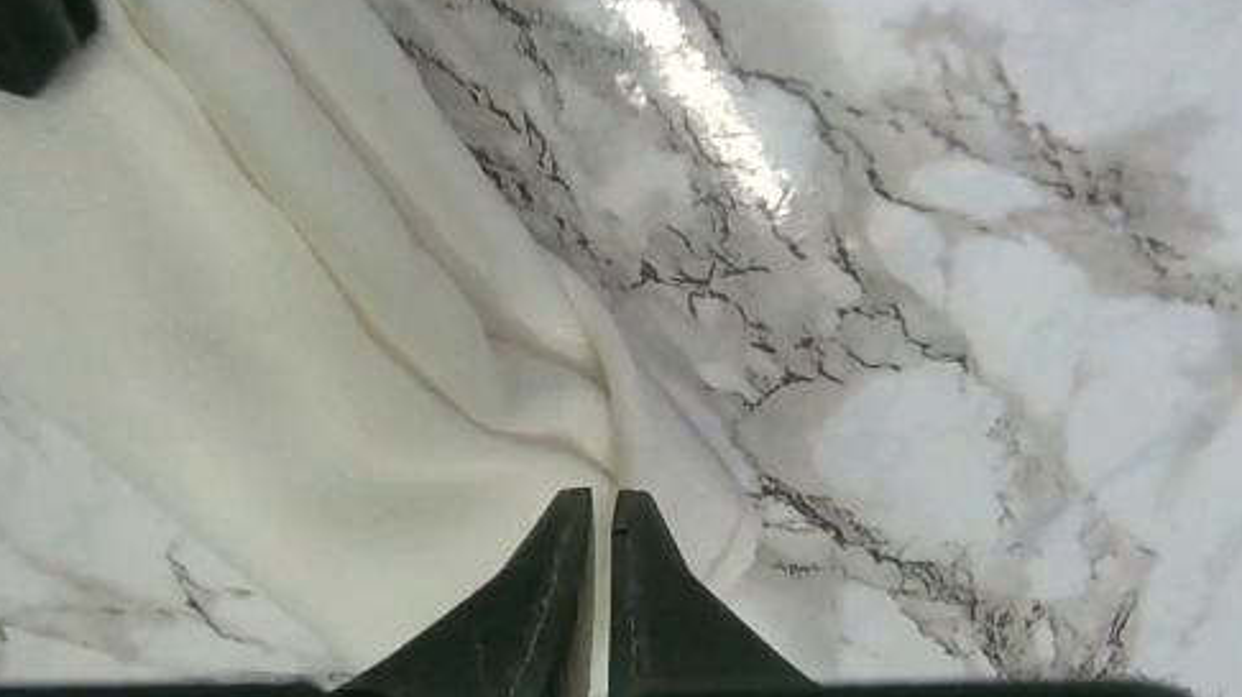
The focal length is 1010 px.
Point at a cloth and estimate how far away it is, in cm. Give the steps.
Pixel: (233, 254)
Edge pixels: (43, 409), (438, 114)
Span in the image = √((438 - 43)² + (409 - 114)²) = 493 px
Physical span ≈ 8.6 cm
Depth = focal length × physical span / span in the image = 1010 × 8.6 / 493 = 17.6 cm
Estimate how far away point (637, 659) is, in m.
0.09
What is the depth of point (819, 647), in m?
0.26
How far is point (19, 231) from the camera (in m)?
0.16
